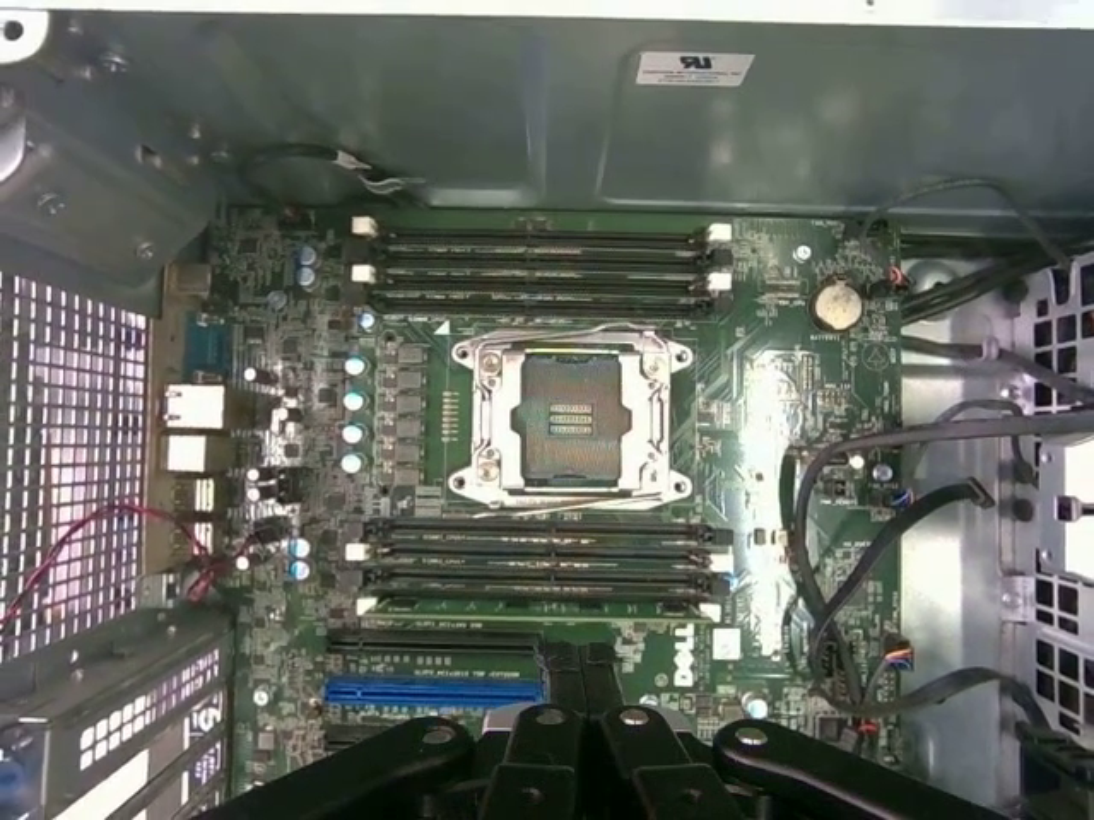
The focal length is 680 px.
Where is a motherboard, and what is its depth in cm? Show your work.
Pixel: (566, 497)
Edge pixels: (178, 500), (783, 491)
Size in the image = √((783 - 178)² + (500 - 491)²) = 605 px
Actual size ≈ 25.4 cm
Distance from the camera = focal length · actual size / size in the image = 680 · 25.4 / 605 = 28.5 cm
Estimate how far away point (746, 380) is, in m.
0.292
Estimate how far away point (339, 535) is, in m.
0.290
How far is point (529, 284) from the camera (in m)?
0.293
